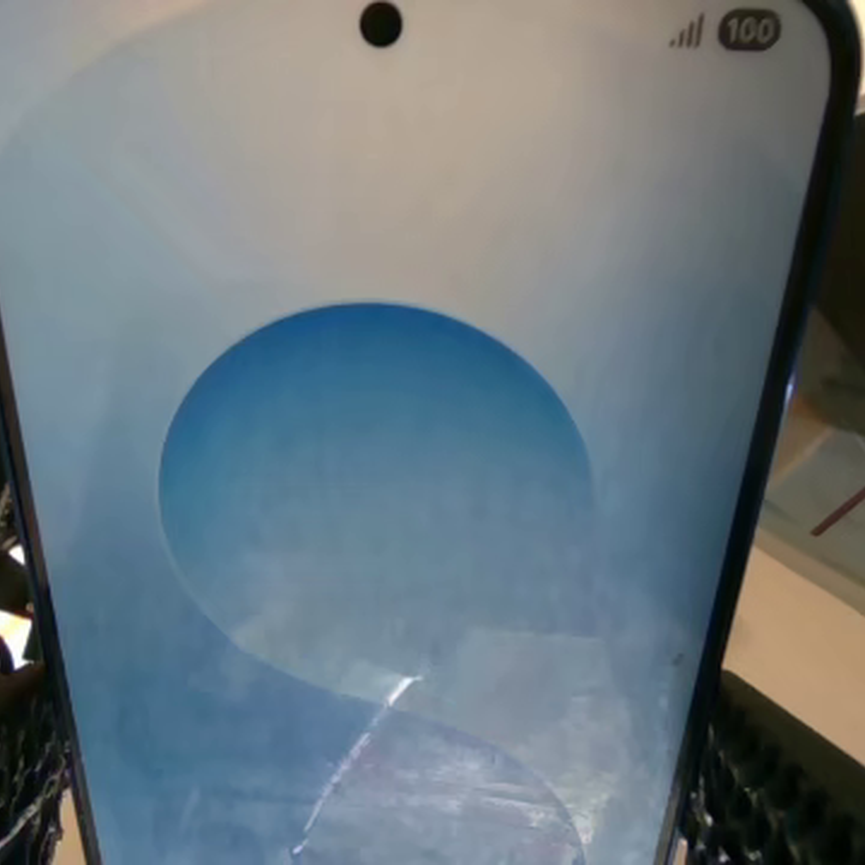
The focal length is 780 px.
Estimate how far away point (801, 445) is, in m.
1.003
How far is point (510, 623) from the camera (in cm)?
8.7
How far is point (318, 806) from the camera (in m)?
0.098
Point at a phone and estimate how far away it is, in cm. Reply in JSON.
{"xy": [397, 241], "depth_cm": 7.4}
